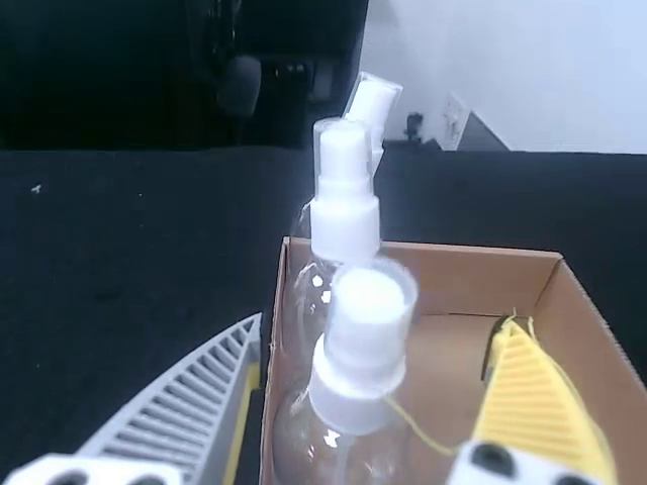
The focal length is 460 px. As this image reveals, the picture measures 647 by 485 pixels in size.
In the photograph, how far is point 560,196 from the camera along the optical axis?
0.404 m

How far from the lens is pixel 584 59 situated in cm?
85.6

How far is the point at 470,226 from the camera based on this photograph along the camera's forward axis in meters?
0.363

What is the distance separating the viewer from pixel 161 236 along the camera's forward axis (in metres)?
0.327

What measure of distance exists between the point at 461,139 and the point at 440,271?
3.900 ft

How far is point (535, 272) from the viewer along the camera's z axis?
0.259 metres

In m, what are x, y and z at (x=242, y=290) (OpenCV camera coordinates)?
(-0.045, 0.034, 0.292)

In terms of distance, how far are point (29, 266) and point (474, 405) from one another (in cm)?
28.2

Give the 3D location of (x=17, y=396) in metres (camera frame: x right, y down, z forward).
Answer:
(-0.147, 0.080, 0.229)

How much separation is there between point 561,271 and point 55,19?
532mm

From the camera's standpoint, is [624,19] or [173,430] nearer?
[173,430]

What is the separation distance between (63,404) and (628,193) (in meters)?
0.465

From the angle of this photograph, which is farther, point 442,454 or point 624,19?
point 624,19

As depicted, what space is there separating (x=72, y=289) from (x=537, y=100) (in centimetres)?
101.2

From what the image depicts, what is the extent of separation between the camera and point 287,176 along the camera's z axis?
397mm

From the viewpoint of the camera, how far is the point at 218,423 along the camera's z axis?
0.286ft

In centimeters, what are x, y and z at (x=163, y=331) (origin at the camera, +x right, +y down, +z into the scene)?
(-8.5, 5.5, 26.5)

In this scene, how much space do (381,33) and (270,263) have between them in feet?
4.237

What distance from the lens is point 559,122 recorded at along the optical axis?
0.931 meters

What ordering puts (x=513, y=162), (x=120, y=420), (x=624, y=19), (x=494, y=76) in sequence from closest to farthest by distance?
1. (x=120, y=420)
2. (x=513, y=162)
3. (x=624, y=19)
4. (x=494, y=76)

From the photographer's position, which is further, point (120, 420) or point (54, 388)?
point (54, 388)

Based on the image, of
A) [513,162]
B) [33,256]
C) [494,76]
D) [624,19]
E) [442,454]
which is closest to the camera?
[442,454]

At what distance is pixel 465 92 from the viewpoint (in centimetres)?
133.4
